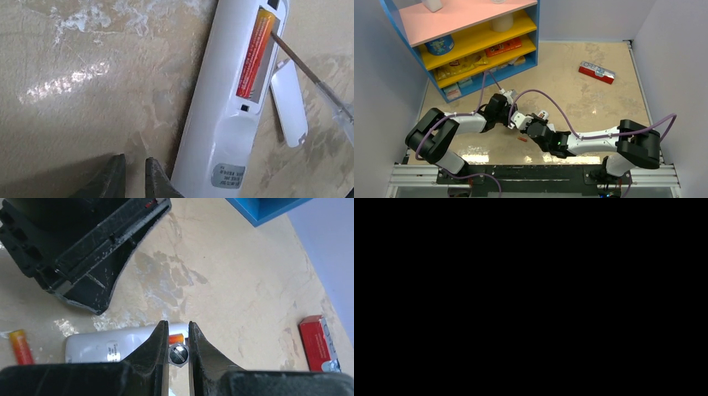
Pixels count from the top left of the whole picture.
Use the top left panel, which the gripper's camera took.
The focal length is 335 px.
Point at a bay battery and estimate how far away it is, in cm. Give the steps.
Pixel: (256, 55)
Endpoints: (243, 96), (267, 11)
Size in pixels = sqrt((267 - 243)**2 + (96 - 11)**2) = 88 px
Actual size ~ 4.3 cm
Distance from the camera = focal length * actual size / size in pixels = 335 * 4.3 / 88 = 16.4 cm
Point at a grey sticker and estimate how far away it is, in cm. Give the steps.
Pixel: (228, 174)
Endpoints: (225, 188), (229, 164)
Size in pixels = sqrt((229 - 225)**2 + (188 - 164)**2) = 24 px
Actual size ~ 1.2 cm
Distance from the camera = focal length * actual size / size in pixels = 335 * 1.2 / 24 = 16.8 cm
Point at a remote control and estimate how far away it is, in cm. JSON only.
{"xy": [214, 107], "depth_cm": 16.0}
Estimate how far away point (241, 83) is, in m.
0.162
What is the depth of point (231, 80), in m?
0.158
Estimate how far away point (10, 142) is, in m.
0.119
